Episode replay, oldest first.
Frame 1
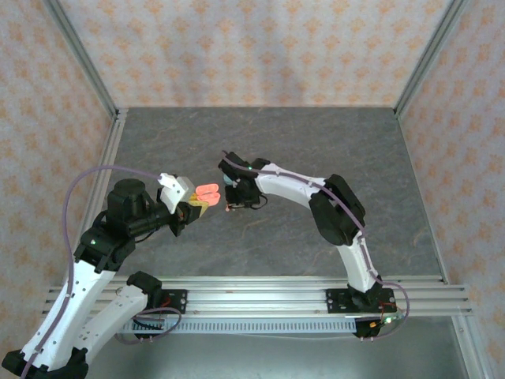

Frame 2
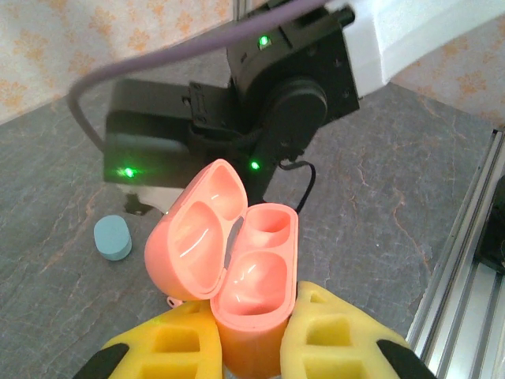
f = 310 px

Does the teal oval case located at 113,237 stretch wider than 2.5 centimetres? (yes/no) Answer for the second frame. Yes
